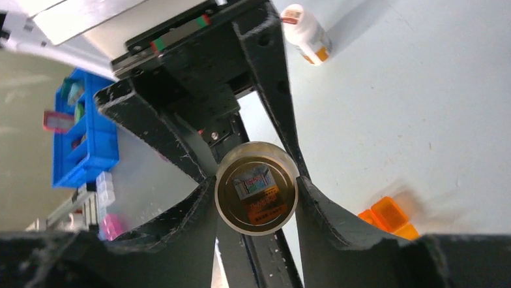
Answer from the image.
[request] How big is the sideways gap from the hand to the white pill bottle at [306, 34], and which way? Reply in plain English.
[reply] Measured left/right from the fingertips, the white pill bottle at [306, 34] sits 0.07 metres to the right.
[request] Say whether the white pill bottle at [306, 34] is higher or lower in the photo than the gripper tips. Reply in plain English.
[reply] The white pill bottle at [306, 34] is higher in the photo.
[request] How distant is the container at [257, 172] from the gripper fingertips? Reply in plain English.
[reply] Measured from the fingertips, the container at [257, 172] is 0.02 metres away.
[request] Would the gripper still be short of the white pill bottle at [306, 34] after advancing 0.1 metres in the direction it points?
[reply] Yes.
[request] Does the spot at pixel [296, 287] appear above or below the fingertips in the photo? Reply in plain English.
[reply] In the photo, the spot at pixel [296, 287] is below the fingertips.
